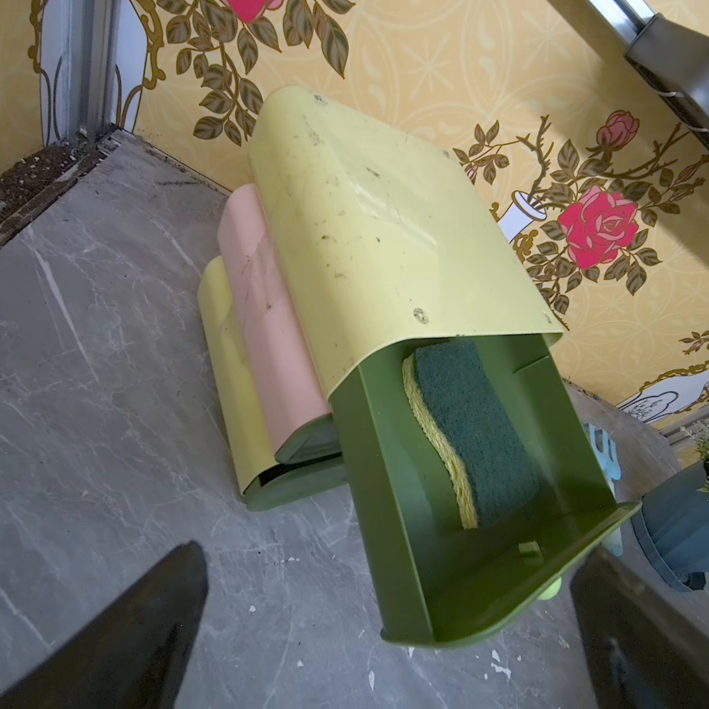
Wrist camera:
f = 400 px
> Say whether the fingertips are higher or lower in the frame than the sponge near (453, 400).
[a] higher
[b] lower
[b]
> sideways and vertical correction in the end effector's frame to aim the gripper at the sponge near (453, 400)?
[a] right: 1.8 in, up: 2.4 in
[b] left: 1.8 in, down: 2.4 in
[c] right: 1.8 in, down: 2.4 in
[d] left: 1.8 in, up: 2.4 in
[c]
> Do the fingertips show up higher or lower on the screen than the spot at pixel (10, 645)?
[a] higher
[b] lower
[a]
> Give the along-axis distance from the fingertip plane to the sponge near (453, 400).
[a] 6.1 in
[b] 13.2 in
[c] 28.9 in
[a]
